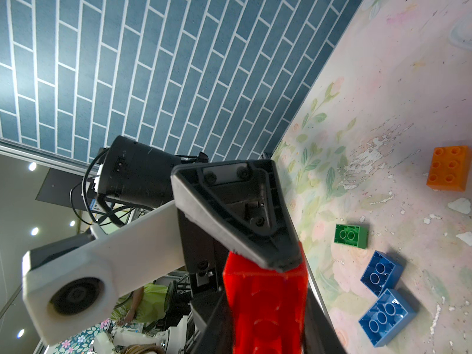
<question>How far off is the orange brick from whoever took this picture?</question>
<answer>0.237 m.</answer>
<question>What is the longest measurement of the orange brick?</question>
<answer>0.051 m.</answer>
